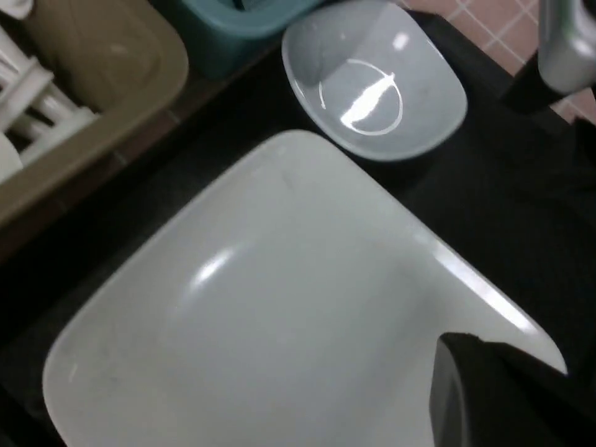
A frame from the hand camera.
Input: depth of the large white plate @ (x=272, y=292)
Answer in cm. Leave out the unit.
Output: 33.1
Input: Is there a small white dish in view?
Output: Yes.
